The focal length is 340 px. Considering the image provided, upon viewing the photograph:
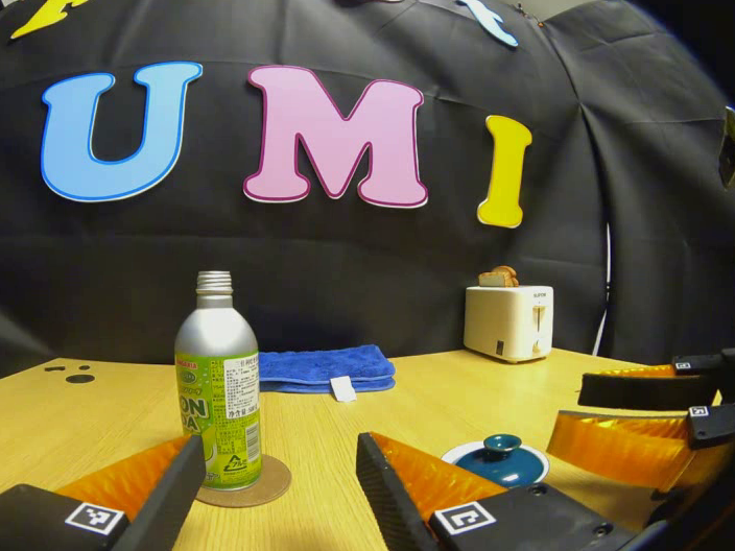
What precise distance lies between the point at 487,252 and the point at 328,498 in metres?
0.672

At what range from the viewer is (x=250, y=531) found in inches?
5.83

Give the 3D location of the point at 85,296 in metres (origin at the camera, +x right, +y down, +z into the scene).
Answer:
(-0.462, 0.039, 0.407)

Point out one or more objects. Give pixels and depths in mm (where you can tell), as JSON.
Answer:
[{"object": "round coaster", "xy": [254, 495], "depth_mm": 189}, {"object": "water bottle", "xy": [218, 394]}]

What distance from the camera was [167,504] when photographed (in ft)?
0.214

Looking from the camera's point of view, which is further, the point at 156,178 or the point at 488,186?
the point at 488,186

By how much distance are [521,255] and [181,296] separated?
0.754m

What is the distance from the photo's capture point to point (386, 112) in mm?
575

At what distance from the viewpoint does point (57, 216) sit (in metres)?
0.360

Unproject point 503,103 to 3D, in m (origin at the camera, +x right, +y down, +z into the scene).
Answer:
(0.386, -0.491, 0.713)

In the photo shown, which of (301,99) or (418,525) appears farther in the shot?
(301,99)

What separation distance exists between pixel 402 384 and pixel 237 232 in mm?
391

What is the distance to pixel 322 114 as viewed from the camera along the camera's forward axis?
51.8cm

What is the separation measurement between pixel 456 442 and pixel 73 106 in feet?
2.610

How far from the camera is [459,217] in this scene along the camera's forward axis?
0.696 meters

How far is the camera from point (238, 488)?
18.9 cm

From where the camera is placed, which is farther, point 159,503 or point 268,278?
point 268,278

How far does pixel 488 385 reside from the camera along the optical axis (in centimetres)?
50.7
